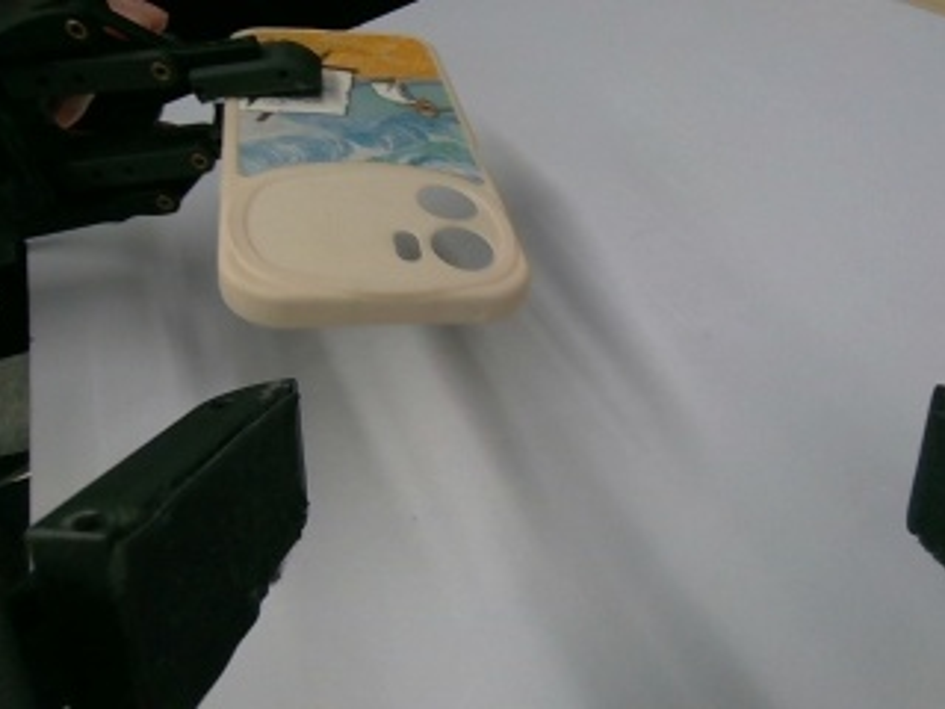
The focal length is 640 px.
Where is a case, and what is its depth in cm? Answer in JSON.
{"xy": [361, 190], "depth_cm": 18.4}
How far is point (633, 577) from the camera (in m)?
0.194
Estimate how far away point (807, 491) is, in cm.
19.9
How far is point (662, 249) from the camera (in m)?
0.277
